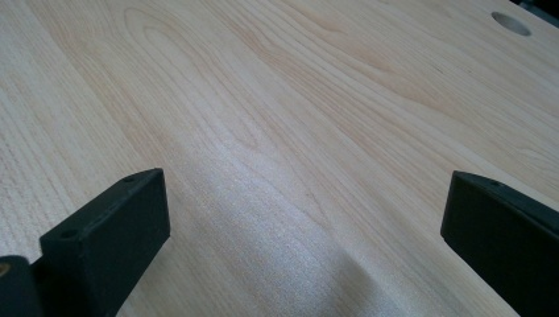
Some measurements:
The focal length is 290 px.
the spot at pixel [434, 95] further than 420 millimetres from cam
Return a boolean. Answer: false
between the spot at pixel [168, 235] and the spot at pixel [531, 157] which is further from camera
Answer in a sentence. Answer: Given the spot at pixel [168, 235] and the spot at pixel [531, 157], the farther one from the lens is the spot at pixel [531, 157].
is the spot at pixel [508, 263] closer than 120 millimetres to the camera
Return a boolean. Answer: true
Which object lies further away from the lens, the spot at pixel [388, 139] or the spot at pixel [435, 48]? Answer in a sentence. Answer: Of the spot at pixel [388, 139] and the spot at pixel [435, 48], the one farther from the camera is the spot at pixel [435, 48].
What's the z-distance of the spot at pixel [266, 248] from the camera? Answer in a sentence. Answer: The camera sees the spot at pixel [266, 248] at a depth of 111 millimetres.
